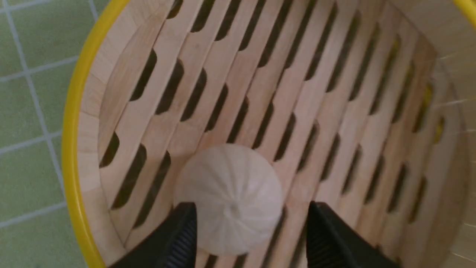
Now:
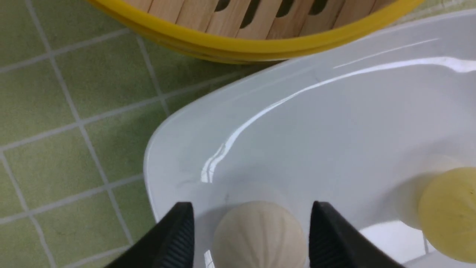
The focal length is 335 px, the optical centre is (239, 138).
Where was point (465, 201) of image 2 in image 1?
out of view
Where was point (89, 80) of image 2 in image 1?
out of view
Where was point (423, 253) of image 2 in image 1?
out of view
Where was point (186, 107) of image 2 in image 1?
out of view
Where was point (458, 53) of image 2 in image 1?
out of view
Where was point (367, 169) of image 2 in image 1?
out of view
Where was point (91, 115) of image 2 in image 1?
out of view
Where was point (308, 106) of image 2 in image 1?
out of view
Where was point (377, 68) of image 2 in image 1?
out of view
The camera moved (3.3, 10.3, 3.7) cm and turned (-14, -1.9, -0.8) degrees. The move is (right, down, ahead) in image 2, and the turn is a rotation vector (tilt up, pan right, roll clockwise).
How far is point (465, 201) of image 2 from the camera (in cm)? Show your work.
Match in image 1: out of view, so can't triangulate
Depth ~ 18.0 cm
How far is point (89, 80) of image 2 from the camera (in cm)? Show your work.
Match in image 1: out of view, so can't triangulate
Depth ~ 19.1 cm
